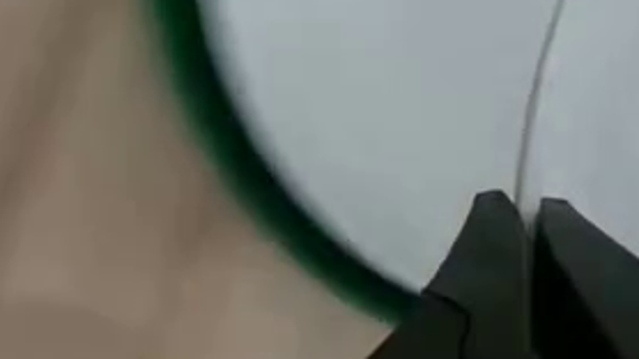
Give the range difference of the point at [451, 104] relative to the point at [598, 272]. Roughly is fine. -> 16 cm
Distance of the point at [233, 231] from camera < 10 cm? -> no
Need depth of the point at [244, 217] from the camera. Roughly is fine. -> 24 cm
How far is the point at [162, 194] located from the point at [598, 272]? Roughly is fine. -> 17 cm
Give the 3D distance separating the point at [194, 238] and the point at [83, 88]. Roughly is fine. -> 5 cm
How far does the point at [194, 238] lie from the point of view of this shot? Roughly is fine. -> 24 cm
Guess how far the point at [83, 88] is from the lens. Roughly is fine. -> 23 cm
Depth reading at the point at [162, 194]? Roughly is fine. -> 23 cm
